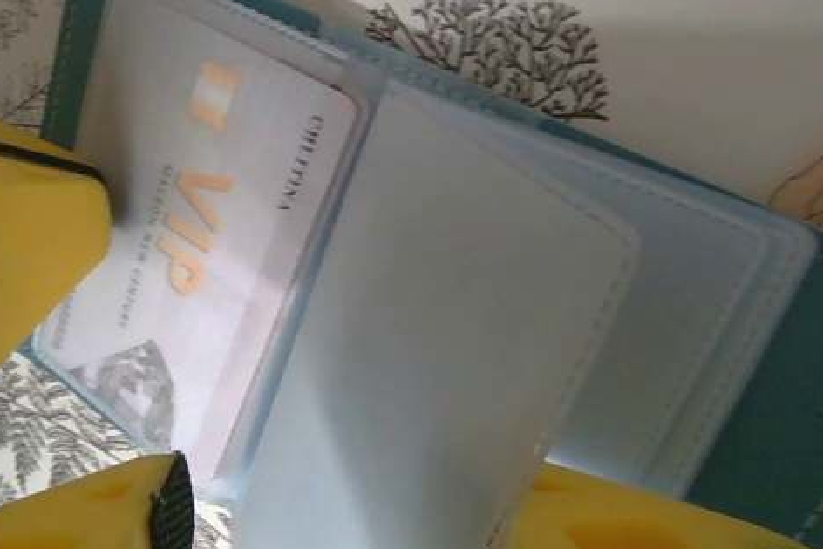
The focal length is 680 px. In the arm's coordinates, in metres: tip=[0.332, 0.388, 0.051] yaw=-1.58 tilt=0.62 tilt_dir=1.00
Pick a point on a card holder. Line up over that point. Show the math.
Card holder: pixel (816, 398)
Spot straight below the gripper: (360, 450)
Offset right in the image: about 0.057 m
Offset up in the image: about 0.014 m
Image right, in the arm's axes = (cos(yaw), sin(yaw)) = (cos(-1.58), sin(-1.58)) = (-0.009, -1.000)
Image up, in the arm's axes = (-sin(yaw), cos(yaw)) = (1.000, -0.009)
Move = offset right * image right + offset up * image up = 0.057 * (-0.009, -1.000) + 0.014 * (1.000, -0.009) = (0.013, -0.057) m
New position = tip + move = (0.332, 0.388) + (0.013, -0.057) = (0.345, 0.331) m
Length of the move = sqrt(0.013^2 + (-0.057)^2) = 0.058 m
Lined up to begin with (within 0.02 m)? 0.058 >= 0.02, so no
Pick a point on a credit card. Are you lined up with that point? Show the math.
Credit card: pixel (197, 241)
Spot straight below the gripper: (360, 450)
Offset right in the image: about -0.040 m
Offset up in the image: about 0.029 m
Image right, in the arm's axes = (cos(yaw), sin(yaw)) = (cos(-1.58), sin(-1.58)) = (-0.009, -1.000)
Image up, in the arm's axes = (-sin(yaw), cos(yaw)) = (1.000, -0.009)
Move = offset right * image right + offset up * image up = -0.040 * (-0.009, -1.000) + 0.029 * (1.000, -0.009) = (0.029, 0.040) m
New position = tip + move = (0.332, 0.388) + (0.029, 0.040) = (0.361, 0.428) m
Length of the move = sqrt(0.029^2 + 0.040^2) = 0.049 m
Lined up (within 0.02 m)? 0.049 >= 0.02, so no
